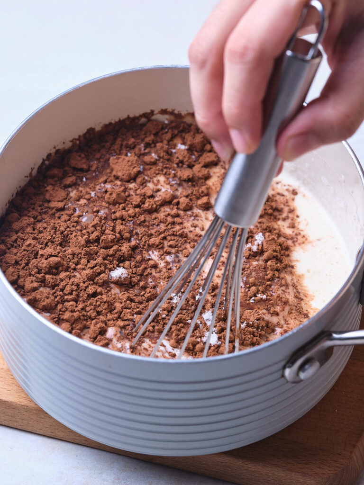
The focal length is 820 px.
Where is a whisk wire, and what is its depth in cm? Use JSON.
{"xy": [189, 286], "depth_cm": 38.0}
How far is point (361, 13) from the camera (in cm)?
35.6
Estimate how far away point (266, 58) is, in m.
0.30
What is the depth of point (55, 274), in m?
0.43
